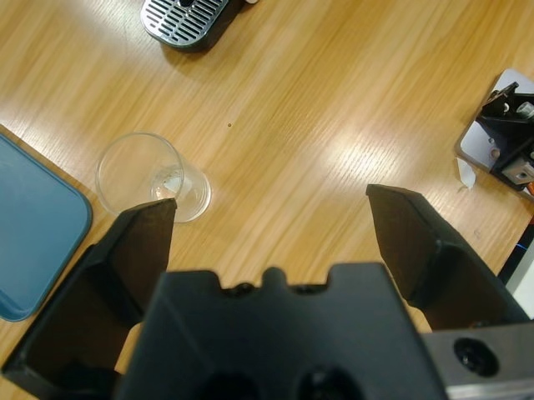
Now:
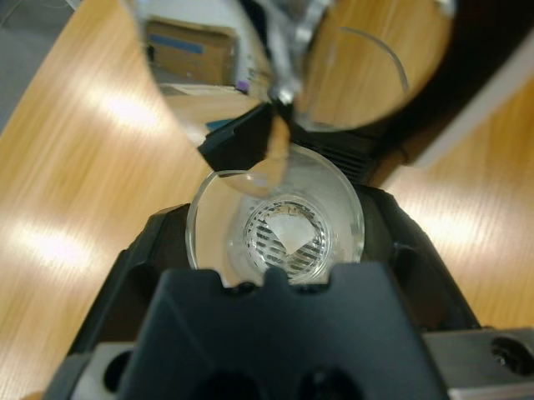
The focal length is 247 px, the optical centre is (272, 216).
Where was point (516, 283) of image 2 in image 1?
[324, 77]
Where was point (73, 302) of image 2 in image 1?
[30, 54]
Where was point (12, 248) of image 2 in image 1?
out of view
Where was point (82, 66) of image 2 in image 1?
out of view
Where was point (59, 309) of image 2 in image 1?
[20, 59]
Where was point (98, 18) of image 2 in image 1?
out of view
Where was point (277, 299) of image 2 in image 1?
on the gripper
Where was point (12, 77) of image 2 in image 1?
out of view
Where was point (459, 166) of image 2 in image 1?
out of view
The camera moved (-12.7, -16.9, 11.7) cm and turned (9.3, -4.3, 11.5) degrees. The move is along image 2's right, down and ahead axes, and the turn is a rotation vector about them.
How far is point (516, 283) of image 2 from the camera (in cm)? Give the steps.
Same point in image 1: (324, 77)
Lens distortion: small
Corrected for the turn = (324, 77) rotated by (-9.3, 4.3, -11.5) degrees = (316, 115)
Shift in x = 316 - 516 = -200 px
Pixels from centre = 316 - 272 = 44 px
Depth = (focal length × move right - pixels from centre × move ahead) / shift = (247 × (-12.7) - 44 × 11.7) / (-200) = (-3136.9 - 514.8) / (-200) = -3651.7 / (-200) = 18.3 cm
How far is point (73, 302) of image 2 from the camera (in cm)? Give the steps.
Same point in image 1: (30, 54)
Lens distortion: too large to triangulate
Estimated depth ≈ 22.7 cm
